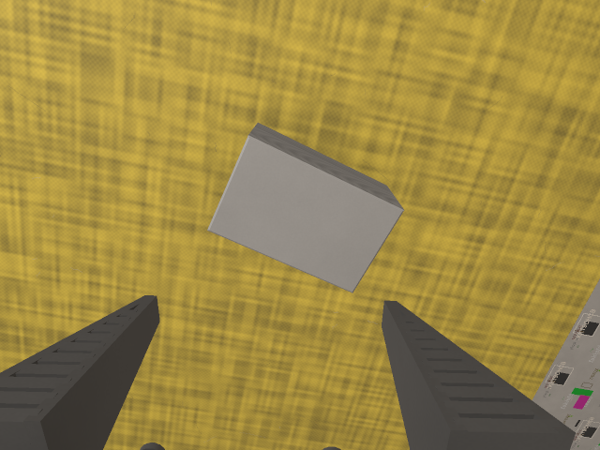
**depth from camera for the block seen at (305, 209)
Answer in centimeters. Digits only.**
17.3

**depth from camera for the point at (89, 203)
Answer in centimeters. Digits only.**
21.4

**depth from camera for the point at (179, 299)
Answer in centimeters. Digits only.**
23.6

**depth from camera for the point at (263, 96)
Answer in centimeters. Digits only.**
19.3

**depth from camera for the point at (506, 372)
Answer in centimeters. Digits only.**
25.6

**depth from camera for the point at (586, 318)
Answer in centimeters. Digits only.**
98.2

